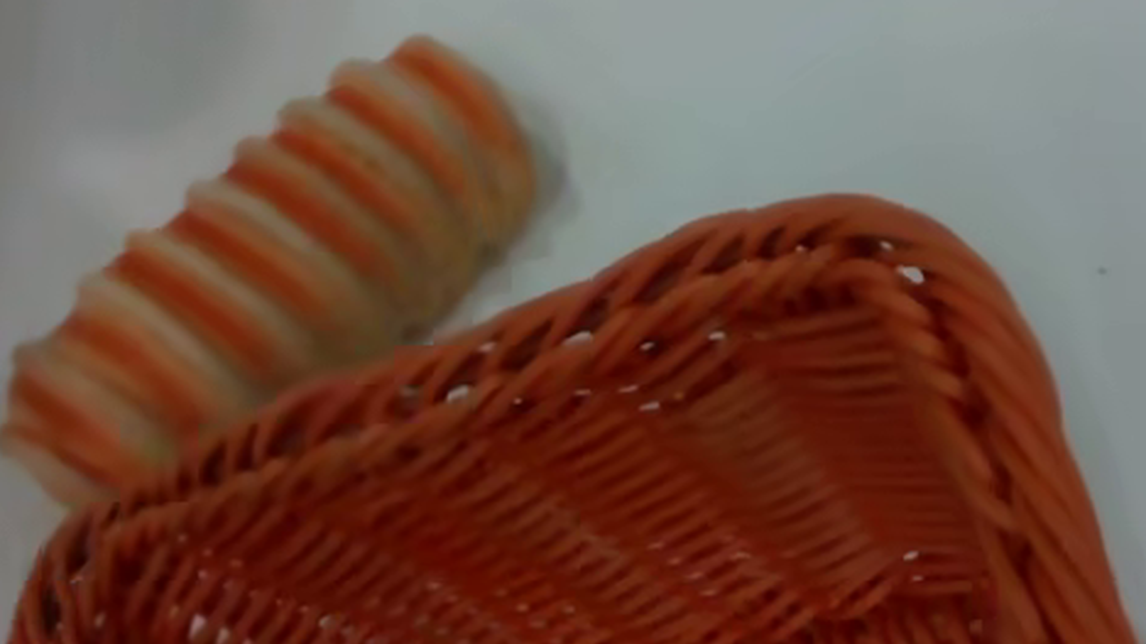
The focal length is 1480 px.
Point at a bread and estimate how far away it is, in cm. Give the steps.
Location: (258, 250)
Edge pixels: (33, 477), (505, 99)
Size in pixels = √((505 - 33)² + (477 - 99)²) = 605 px
True size ≈ 14.2 cm
Depth = focal length · true size / size in pixels = 1480 · 14.2 / 605 = 34.7 cm
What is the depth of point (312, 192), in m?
0.353
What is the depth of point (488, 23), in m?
0.429
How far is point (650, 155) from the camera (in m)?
0.406
